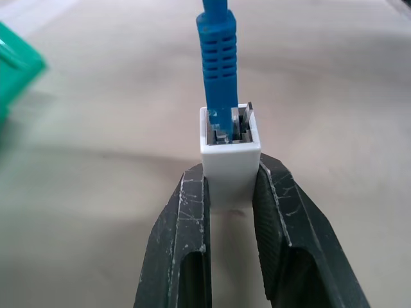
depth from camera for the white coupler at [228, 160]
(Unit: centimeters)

7.7 centimeters

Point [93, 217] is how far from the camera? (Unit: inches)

3.7 inches

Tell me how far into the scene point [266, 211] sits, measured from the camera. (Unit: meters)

0.070 meters

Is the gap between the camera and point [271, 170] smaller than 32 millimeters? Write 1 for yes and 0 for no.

0

